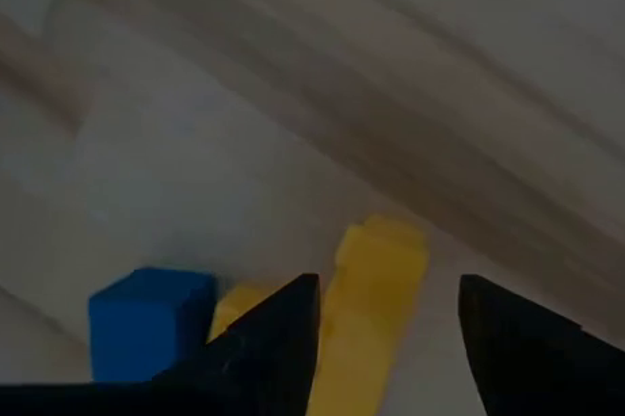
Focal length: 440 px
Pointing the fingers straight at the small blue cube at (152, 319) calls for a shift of 0.071 m left and 0.020 m down.
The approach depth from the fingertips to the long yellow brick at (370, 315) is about 0.008 m.
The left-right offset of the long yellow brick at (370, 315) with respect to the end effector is 0.005 m left.
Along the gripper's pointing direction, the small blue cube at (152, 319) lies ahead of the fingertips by 0.017 m.
